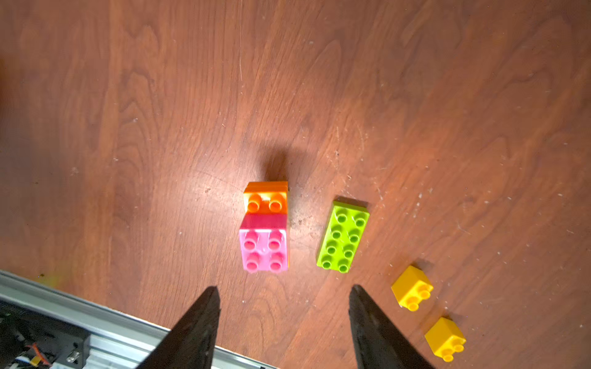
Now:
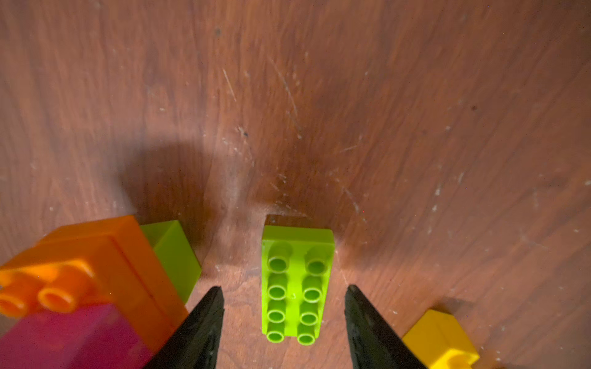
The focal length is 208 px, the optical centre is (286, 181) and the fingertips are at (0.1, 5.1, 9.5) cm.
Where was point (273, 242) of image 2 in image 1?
[339, 208]
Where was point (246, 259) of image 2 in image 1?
[317, 219]
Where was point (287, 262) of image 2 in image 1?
[346, 218]
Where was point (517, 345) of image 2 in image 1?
[456, 298]
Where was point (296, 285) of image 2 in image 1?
[345, 234]
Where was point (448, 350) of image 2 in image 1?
[418, 281]
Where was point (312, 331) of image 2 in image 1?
[347, 264]
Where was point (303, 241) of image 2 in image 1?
[354, 209]
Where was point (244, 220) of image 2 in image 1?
[324, 196]
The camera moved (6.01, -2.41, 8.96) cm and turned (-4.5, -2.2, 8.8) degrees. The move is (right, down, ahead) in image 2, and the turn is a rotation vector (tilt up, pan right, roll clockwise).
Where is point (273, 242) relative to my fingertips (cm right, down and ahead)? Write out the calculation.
Same point in image 1: (339, 208)
Lens distortion: small
Corrected for the turn = (339, 208) rotated by (4.5, 2.2, -8.8) degrees = (350, 183)
Parallax in x = 350 - 273 = 77 px
Pixels from centre = 350 - 286 = 64 px
Depth = (focal length * move right - pixels from centre * move ahead) / parallax = (208 * 6.01 - 64 * 8.96) / 77 = (1250.08 - 573.44) / 77 = 676.64 / 77 = 8.8 cm
Right of the camera ~ -0.5 cm
Down from the camera ~ 2.4 cm
Offset = (right, down, depth) - fingertips = (-0.5, 2.4, 8.8) - (0.1, 5.1, 9.5) = (-0.6, -2.7, -0.7) cm
Would the fingertips close on that exact spot? no
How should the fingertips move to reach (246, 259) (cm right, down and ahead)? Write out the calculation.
Same point in image 1: (317, 219)
Lens distortion: small
Corrected for the turn = (317, 219) rotated by (4.5, 2.2, -8.8) degrees = (329, 197)
Parallax in x = 329 - 246 = 83 px
Pixels from centre = 329 - 286 = 43 px
Depth = (focal length * move right - pixels from centre * move ahead) / parallax = (208 * 6.01 - 43 * 8.96) / 83 = (1250.08 - 385.28) / 83 = 864.8 / 83 = 10.4 cm
Right of the camera ~ -2.0 cm
Down from the camera ~ 3.7 cm
Offset = (right, down, depth) - fingertips = (-2.0, 3.7, 10.4) - (0.1, 5.1, 9.5) = (-2.1, -1.4, 0.9) cm
Would the fingertips close on that exact spot? maybe
